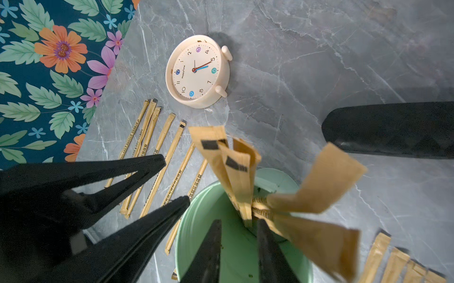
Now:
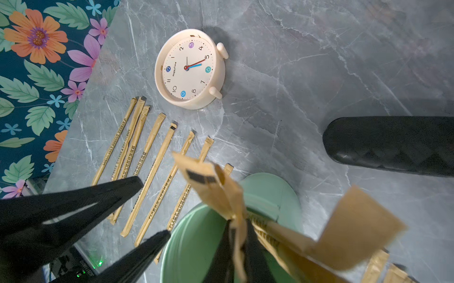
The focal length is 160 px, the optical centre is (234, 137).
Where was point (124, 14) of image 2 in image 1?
[137, 25]
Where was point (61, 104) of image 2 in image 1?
[80, 109]
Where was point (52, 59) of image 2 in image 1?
[73, 69]
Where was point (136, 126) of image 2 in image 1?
[148, 126]
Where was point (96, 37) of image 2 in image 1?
[112, 48]
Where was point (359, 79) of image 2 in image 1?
[355, 73]
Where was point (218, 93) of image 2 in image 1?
[223, 92]
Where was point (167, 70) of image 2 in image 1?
[177, 73]
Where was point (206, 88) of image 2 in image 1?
[212, 87]
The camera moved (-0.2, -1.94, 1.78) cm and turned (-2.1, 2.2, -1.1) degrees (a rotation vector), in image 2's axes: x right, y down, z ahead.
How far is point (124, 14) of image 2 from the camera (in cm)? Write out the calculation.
Same point in image 1: (137, 25)
Lens distortion: small, but non-square pixels can throw off triangulation
Estimated depth: about 38.4 cm
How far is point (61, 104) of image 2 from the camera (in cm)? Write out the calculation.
Same point in image 1: (80, 109)
Lens distortion: small
Corrected for the turn = (80, 109) rotated by (2.1, -2.2, 1.1) degrees = (67, 99)
Disparity in x = 67 - 61 = 6 px, too small to triangulate
Estimated depth: about 43.8 cm
